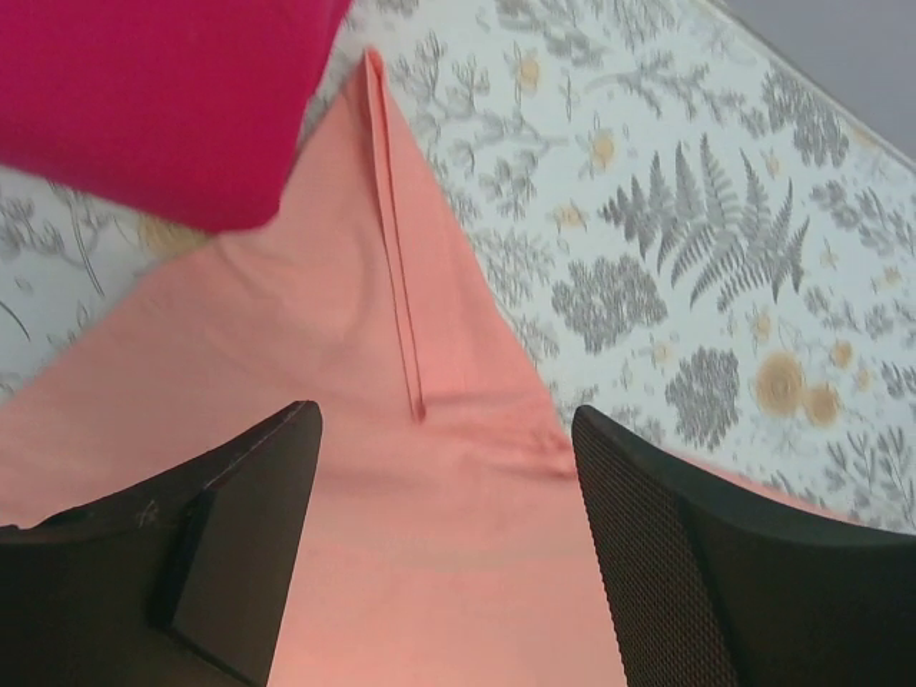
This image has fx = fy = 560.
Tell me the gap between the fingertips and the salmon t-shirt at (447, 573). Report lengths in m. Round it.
Roughly 0.18 m
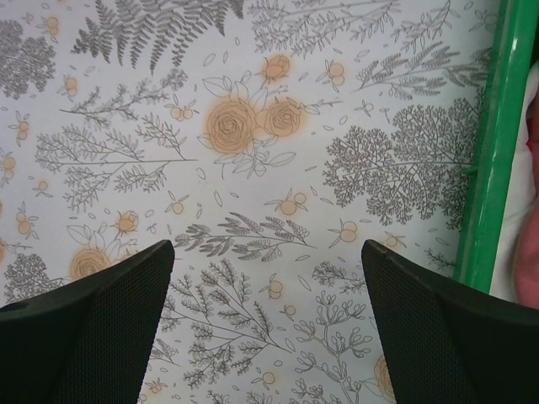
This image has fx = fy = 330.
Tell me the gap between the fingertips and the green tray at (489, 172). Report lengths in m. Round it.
Roughly 0.12 m
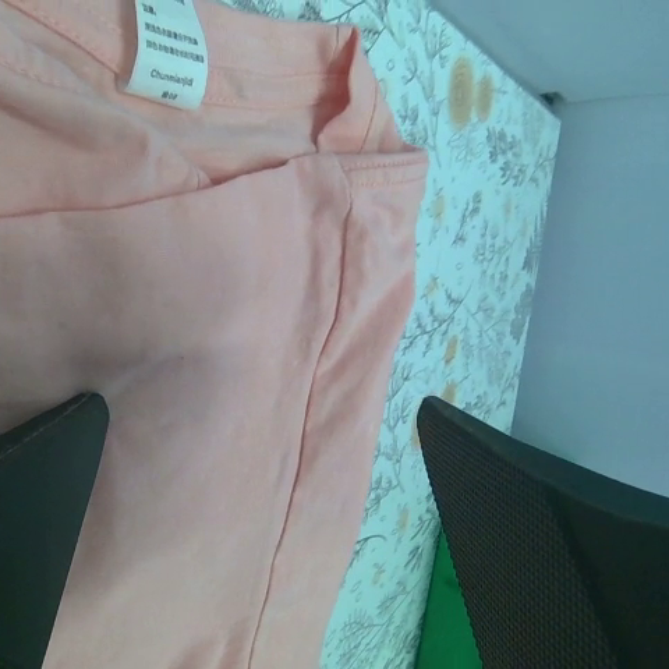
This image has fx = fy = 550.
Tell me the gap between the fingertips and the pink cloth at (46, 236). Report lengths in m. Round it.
Roughly 0.07 m
